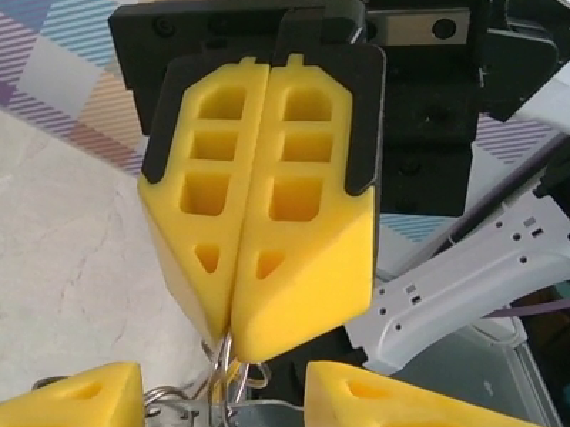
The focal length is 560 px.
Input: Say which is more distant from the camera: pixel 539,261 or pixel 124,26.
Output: Pixel 539,261.
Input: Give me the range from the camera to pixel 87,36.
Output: 650mm.
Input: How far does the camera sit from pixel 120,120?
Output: 726mm.
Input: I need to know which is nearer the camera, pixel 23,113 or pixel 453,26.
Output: Pixel 453,26.
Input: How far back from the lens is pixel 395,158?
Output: 170mm.
